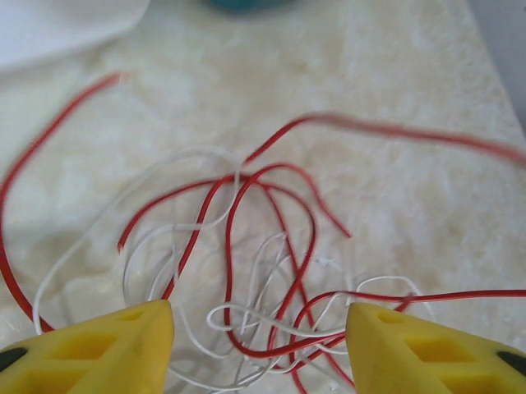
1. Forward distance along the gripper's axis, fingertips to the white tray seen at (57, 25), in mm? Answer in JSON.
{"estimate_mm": 82}
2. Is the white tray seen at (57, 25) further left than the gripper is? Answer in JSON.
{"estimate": true}
